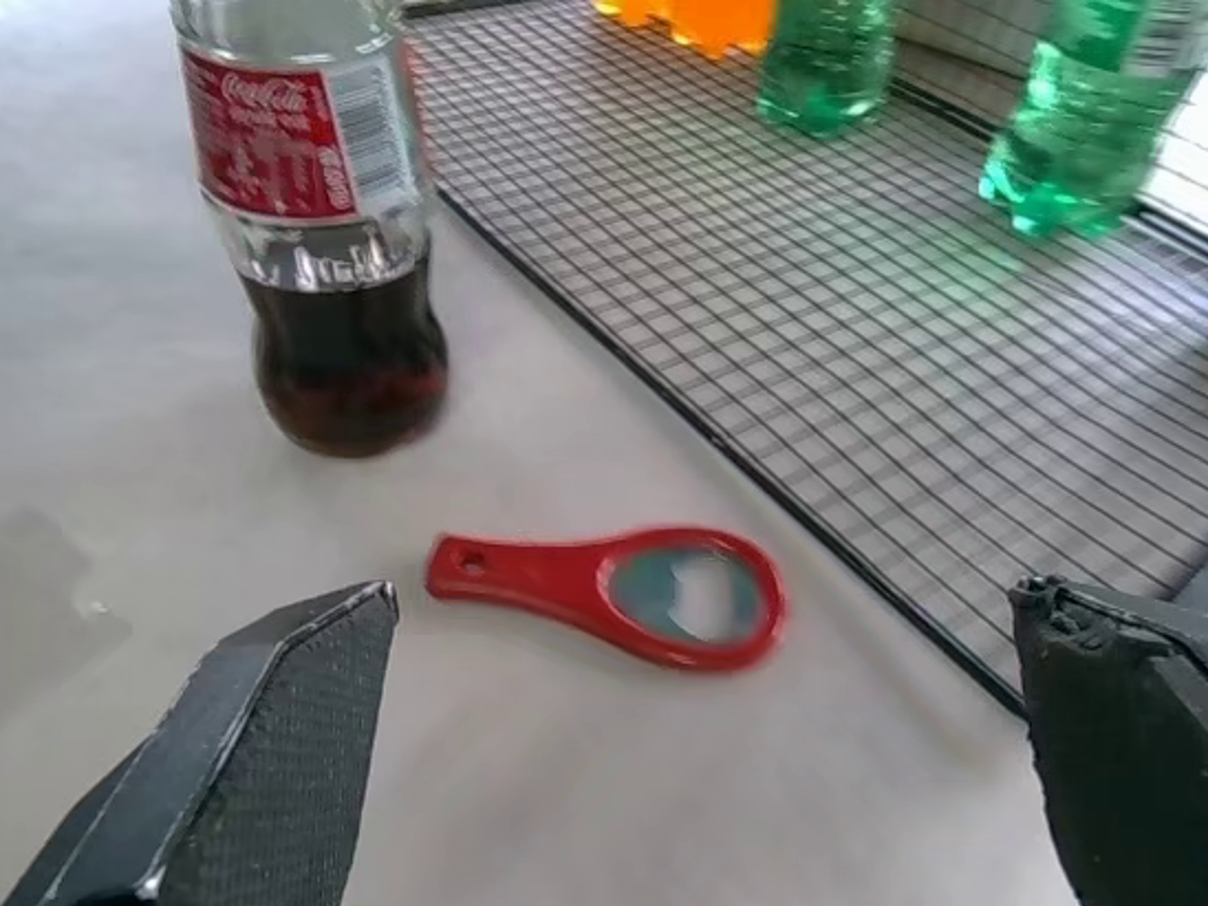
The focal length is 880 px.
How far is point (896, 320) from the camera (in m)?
0.310
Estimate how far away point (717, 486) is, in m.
0.252
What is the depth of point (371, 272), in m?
0.224
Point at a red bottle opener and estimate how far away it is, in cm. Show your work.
Location: (613, 585)
Edge pixels: (475, 599), (783, 599)
Apparent size = 783 - 475 = 308 px
Physical size ≈ 7.9 cm
Distance from the camera = focal length · physical size / apparent size = 880 · 7.9 / 308 = 22.6 cm
